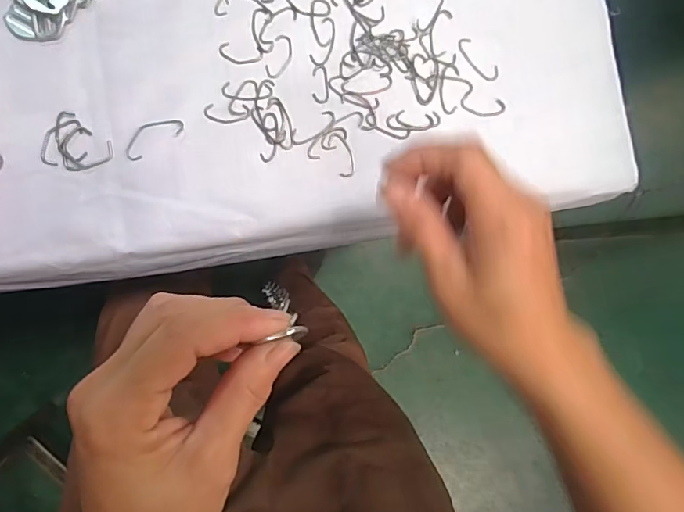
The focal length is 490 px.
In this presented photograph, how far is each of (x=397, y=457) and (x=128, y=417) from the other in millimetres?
423

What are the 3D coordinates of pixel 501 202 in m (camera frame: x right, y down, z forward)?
(0.068, -0.024, 0.229)

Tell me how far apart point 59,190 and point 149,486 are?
0.233 m

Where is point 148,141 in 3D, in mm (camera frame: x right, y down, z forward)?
(-139, -83, 330)

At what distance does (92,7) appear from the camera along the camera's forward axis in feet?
1.058

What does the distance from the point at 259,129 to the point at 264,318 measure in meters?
0.198

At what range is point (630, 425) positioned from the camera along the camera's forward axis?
10.65 inches

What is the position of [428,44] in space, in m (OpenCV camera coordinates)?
(0.062, -0.159, 0.372)

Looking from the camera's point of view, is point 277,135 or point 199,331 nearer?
point 199,331

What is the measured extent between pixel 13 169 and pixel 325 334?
0.558 m

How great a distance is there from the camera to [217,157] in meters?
0.341

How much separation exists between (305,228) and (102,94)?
177mm

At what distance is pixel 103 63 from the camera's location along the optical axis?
12.78 inches

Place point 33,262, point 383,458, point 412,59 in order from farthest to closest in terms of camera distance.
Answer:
point 383,458 > point 412,59 > point 33,262

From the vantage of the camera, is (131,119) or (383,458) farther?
(383,458)

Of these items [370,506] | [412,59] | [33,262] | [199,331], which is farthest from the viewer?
[370,506]

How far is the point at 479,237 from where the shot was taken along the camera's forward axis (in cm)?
23.5

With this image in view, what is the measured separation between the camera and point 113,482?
16.5cm

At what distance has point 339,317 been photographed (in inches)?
36.31

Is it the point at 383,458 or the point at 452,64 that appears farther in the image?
the point at 383,458

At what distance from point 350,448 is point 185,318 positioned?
0.396 metres

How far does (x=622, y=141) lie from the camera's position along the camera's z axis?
401mm

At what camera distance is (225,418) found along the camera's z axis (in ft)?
0.618
